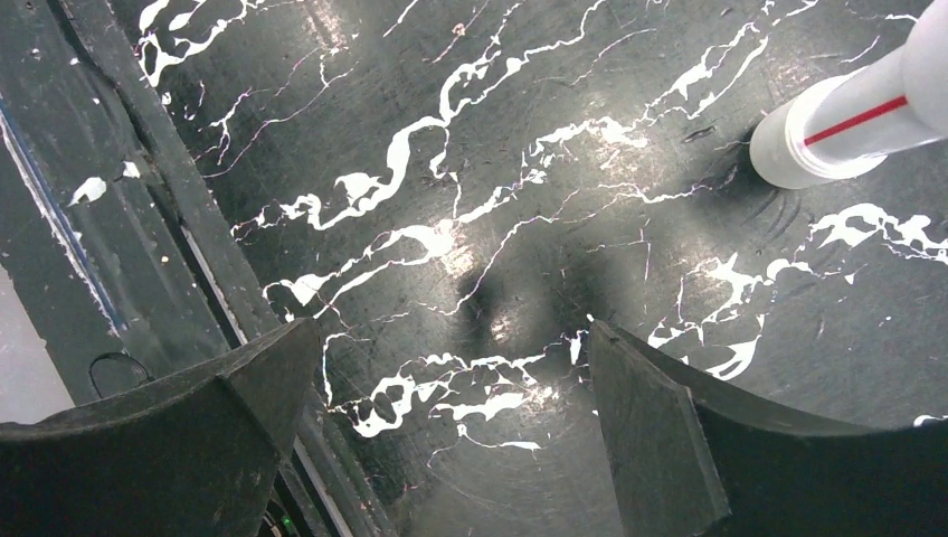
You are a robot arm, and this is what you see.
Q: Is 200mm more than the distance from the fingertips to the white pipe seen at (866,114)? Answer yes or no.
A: yes
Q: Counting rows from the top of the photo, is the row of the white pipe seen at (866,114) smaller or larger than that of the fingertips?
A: smaller
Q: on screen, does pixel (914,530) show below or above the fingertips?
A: below
